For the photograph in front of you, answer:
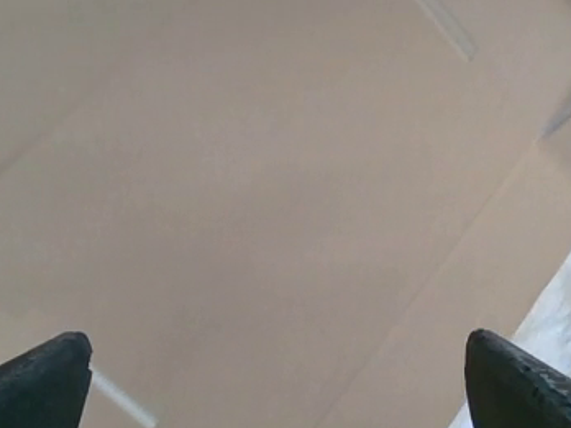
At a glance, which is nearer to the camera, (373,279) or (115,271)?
(115,271)

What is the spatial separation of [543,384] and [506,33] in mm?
306

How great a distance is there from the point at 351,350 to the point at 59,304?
5.45 inches

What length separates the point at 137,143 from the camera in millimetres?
286

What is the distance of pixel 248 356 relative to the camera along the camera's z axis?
29.5 centimetres

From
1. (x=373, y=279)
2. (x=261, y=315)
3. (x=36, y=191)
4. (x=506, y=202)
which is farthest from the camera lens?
(x=506, y=202)

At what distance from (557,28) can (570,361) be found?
0.200 metres

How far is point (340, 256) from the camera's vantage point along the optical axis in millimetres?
316

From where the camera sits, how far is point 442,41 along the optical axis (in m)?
0.351

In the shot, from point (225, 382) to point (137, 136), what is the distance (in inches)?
4.62

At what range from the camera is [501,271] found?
0.352 meters

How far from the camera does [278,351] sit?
300mm

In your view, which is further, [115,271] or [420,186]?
[420,186]

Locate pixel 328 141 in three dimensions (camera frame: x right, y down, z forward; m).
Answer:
(0.022, -0.036, 0.320)

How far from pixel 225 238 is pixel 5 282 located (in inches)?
3.71

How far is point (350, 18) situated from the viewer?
1.086ft

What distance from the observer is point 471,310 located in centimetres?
34.3

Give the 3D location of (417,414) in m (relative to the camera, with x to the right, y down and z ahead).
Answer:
(0.069, 0.104, 0.324)

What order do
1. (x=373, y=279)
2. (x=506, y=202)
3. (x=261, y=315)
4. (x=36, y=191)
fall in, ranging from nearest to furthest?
(x=36, y=191) < (x=261, y=315) < (x=373, y=279) < (x=506, y=202)

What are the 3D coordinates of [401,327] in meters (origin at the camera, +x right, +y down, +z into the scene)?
(0.060, 0.059, 0.326)

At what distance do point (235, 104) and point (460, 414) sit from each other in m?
0.200

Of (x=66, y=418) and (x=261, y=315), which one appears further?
(x=261, y=315)

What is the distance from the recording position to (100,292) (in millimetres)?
274
